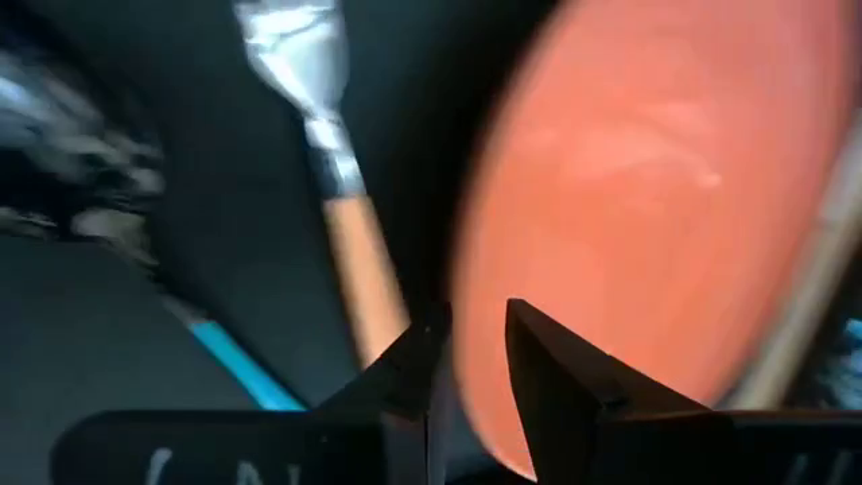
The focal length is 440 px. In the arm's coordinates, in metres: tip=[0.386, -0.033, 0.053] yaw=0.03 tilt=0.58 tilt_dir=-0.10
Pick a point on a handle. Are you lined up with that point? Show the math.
Handle: at (367, 274)
Spot straight below the gripper: (384, 253)
Error right in the image: about -0.008 m
Error up in the image: about -0.006 m
Image right, in the arm's axes = (cos(yaw), sin(yaw)) = (cos(0.03), sin(0.03)) = (1.000, 0.030)
Image up, in the arm's axes = (-sin(yaw), cos(yaw)) = (-0.030, 1.000)
Move = error right * image right + error up * image up = -0.008 * (1.000, 0.030) + (-0.006) * (-0.030, 1.000) = (-0.008, -0.006) m
New position = tip + move = (0.386, -0.033) + (-0.008, -0.006) = (0.378, -0.039) m
Length of the move = sqrt((-0.008)^2 + (-0.006)^2) = 0.010 m
Lined up (within 0.02 m)? 0.010 < 0.02, so yes
